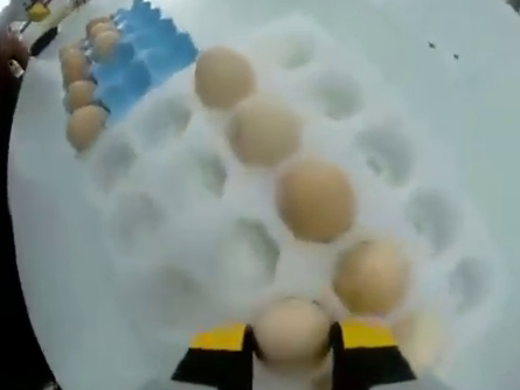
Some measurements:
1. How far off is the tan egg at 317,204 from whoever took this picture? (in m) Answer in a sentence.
The camera sees the tan egg at 317,204 at a depth of 0.122 m.
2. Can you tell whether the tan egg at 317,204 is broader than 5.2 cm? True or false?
false
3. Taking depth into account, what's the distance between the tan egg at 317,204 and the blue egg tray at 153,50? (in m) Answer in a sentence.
The blue egg tray at 153,50 lies at a distance from the tan egg at 317,204 of about 0.203 m.
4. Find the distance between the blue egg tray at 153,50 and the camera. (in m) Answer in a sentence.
Seen from the camera, the blue egg tray at 153,50 lies at a depth of 0.163 m.
